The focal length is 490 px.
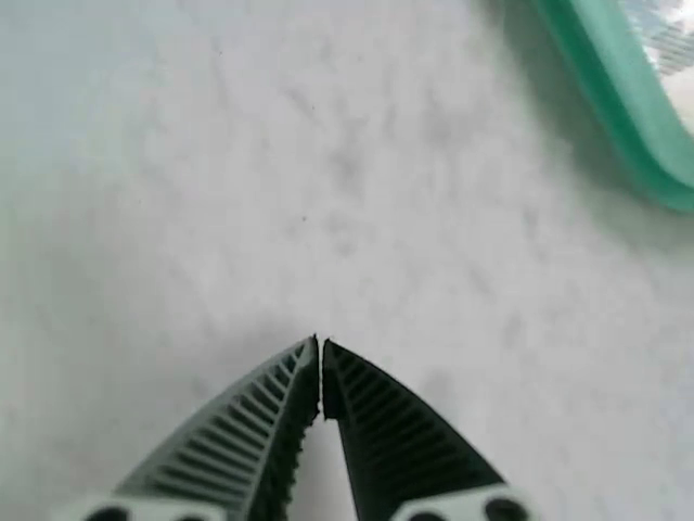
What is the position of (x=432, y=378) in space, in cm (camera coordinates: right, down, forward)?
(2.9, 4.1, 16.7)

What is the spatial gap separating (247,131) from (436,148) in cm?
7.0

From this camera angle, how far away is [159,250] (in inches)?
7.06

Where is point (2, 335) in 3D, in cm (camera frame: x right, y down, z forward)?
(-12.7, 2.8, 18.0)

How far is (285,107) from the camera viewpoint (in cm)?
18.4

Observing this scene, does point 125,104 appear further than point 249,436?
Yes

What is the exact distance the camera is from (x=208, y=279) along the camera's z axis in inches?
6.92

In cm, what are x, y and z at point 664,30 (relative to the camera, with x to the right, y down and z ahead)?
(11.0, -7.9, 17.0)

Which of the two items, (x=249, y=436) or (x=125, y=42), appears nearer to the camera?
(x=249, y=436)

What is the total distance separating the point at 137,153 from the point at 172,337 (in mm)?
72

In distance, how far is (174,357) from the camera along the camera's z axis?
0.564 ft

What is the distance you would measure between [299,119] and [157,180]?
58 millimetres

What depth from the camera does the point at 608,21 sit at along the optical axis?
16.7 cm

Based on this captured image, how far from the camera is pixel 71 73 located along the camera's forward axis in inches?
7.71

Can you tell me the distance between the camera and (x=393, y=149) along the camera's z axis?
0.178 m

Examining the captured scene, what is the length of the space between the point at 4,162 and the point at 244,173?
0.314 feet

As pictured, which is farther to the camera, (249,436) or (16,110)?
(16,110)

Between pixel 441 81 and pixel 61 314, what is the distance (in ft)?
0.533

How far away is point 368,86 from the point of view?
182 millimetres

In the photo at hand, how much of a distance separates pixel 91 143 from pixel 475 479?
7.08 inches

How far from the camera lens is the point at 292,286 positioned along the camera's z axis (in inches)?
6.83
